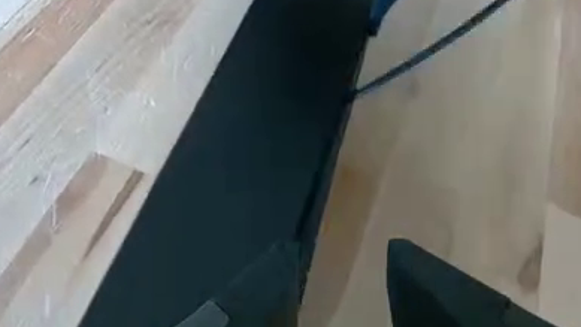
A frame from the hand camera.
depth reading for the channel near [247, 130] (centimetres) ... 17.5
further back: the surface at [215, 15] or the surface at [338, 250] ... surface at [215, 15]
the surface at [393, 124] depth estimate (centimetres) ... 26.6
camera-nearest of the surface at [27, 260] and the surface at [190, 69] ... surface at [27, 260]
distance camera to the surface at [0, 197] (centimetres) ... 21.0
range to the surface at [42, 296] (centimetres) ... 19.2
3D distance between the channel near [247, 130] and the surface at [0, 197] (centimetres) ... 12.0
